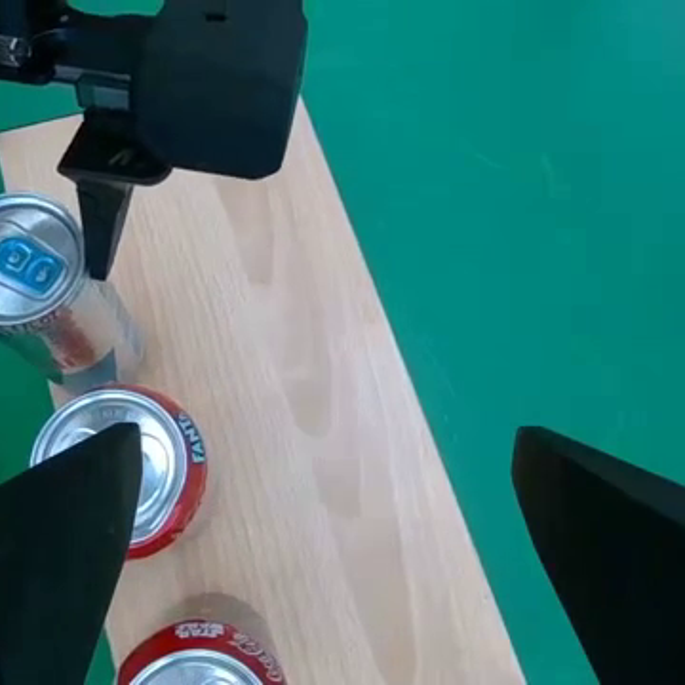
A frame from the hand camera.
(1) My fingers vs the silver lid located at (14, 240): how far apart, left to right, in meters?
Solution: 0.103 to the left
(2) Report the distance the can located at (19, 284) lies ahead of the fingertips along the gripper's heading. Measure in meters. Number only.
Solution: 0.119
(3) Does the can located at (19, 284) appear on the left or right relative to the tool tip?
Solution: left
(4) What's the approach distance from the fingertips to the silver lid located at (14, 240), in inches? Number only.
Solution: 5.0
